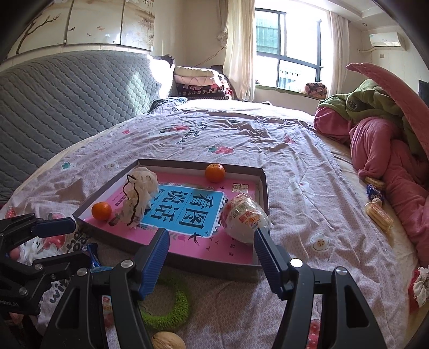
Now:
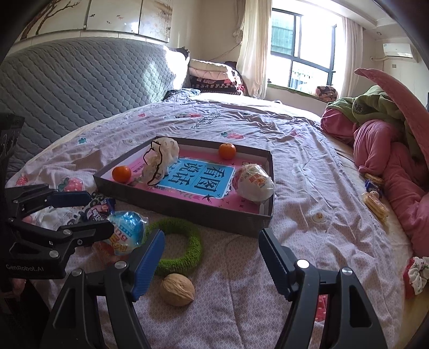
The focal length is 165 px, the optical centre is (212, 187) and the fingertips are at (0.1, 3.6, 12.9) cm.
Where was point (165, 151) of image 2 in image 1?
[141, 187]
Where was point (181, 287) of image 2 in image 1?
[170, 347]
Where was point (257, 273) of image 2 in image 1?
[250, 327]
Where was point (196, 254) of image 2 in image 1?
[183, 311]
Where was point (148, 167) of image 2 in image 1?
[127, 204]
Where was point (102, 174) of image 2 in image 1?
[81, 212]
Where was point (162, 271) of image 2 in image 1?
[150, 328]
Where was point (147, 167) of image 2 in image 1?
[126, 204]
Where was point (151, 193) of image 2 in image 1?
[131, 240]
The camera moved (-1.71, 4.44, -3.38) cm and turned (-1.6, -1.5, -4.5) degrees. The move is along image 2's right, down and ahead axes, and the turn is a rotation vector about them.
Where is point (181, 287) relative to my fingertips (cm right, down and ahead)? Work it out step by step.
Same point in image 1: (170, 347)
Lens distortion: too large to triangulate
Depth ≈ 13.0 cm
Right of the camera ≈ -2.9 cm
Down from the camera ≈ 9.2 cm
Offset = (right, down, depth) − fingertips = (-2.9, 9.2, 13.0) − (0.1, 3.6, 12.9) = (-3.0, 5.6, 0.1) cm
Would the fingertips close on that exact spot? no
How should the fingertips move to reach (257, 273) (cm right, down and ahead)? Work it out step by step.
Same point in image 1: (250, 327)
Lens distortion: too large to triangulate
Depth ≈ 15.3 cm
Right of the camera ≈ 4.7 cm
Down from the camera ≈ 9.0 cm
Offset = (right, down, depth) − fingertips = (4.7, 9.0, 15.3) − (0.1, 3.6, 12.9) = (4.6, 5.4, 2.4) cm
Would the fingertips close on that exact spot? no
